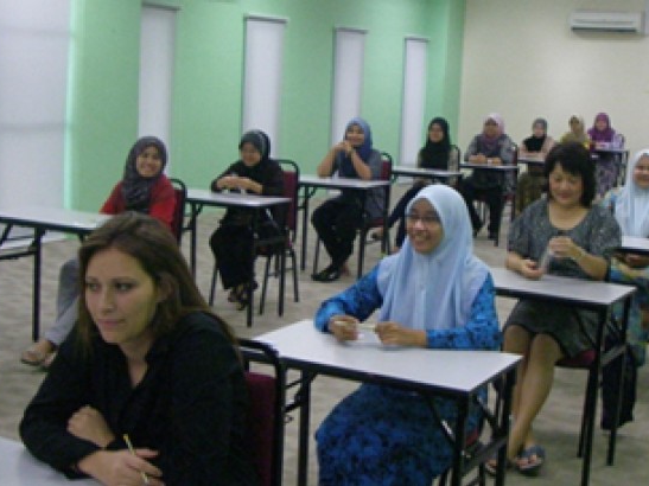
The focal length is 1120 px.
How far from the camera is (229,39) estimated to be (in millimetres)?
11271

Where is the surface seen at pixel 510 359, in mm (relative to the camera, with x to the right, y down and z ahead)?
(486, 305, 2904)

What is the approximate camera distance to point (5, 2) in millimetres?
8359

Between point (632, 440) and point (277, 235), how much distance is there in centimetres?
270

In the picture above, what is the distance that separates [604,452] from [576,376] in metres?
1.17

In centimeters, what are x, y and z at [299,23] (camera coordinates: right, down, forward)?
(-27, -243, 1239)

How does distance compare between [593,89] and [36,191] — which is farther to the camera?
[593,89]

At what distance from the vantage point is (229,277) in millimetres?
6597

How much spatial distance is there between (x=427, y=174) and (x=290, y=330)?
5.81 m

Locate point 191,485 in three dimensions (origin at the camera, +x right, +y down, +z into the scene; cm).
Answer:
(-24, 43, 200)

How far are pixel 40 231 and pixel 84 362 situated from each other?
3444 millimetres

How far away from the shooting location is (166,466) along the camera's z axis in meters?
2.04

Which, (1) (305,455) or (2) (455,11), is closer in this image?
(1) (305,455)

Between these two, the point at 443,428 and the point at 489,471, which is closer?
the point at 443,428

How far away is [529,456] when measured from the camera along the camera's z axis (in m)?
4.03

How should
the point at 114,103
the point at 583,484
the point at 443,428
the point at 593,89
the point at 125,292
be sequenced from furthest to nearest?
the point at 593,89, the point at 114,103, the point at 583,484, the point at 443,428, the point at 125,292

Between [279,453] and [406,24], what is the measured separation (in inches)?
515

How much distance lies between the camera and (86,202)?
9.22m

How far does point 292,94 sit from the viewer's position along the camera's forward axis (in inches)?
489

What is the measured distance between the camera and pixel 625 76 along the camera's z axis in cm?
1538

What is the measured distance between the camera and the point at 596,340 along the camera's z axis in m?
3.86

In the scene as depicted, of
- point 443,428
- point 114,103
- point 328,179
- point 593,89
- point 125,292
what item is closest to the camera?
point 125,292

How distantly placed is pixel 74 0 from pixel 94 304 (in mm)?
7357
